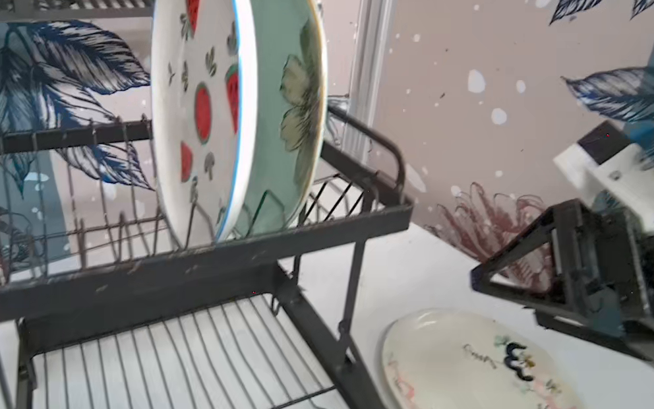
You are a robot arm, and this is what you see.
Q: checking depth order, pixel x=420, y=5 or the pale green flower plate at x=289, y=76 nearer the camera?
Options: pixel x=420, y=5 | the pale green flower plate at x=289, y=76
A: the pale green flower plate at x=289, y=76
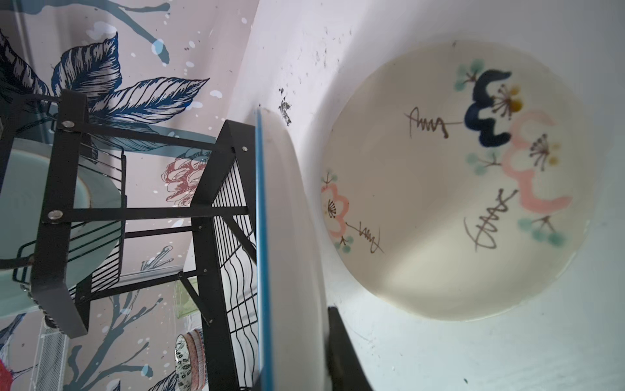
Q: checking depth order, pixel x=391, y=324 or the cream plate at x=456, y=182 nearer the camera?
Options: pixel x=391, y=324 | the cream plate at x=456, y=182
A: the cream plate at x=456, y=182
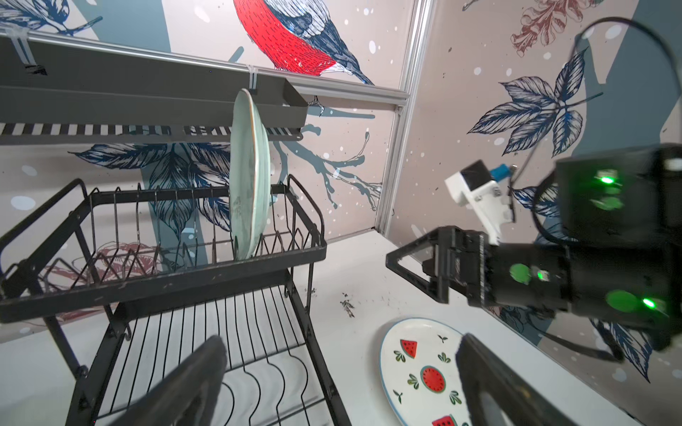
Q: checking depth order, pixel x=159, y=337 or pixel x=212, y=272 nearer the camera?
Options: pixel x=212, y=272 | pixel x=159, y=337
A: pixel x=212, y=272
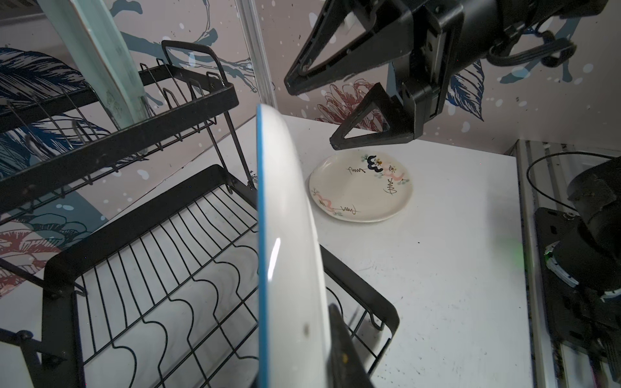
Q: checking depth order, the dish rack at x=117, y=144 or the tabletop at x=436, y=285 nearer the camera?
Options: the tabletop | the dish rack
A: the dish rack
